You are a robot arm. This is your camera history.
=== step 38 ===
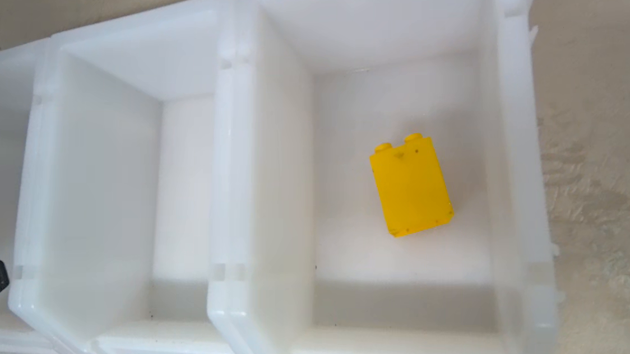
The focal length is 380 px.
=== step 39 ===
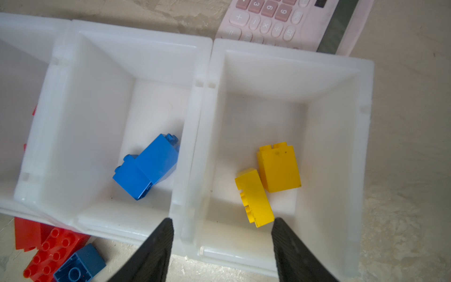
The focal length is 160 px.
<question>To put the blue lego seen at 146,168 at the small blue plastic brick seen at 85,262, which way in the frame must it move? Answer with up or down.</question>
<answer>down</answer>
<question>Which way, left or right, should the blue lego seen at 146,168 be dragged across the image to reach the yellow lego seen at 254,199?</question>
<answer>right</answer>
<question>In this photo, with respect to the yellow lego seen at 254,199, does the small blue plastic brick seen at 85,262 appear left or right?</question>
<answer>left</answer>
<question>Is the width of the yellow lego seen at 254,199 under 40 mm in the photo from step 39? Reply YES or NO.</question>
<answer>YES.</answer>
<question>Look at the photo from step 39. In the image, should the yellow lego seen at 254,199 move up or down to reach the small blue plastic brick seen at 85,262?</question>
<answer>down</answer>
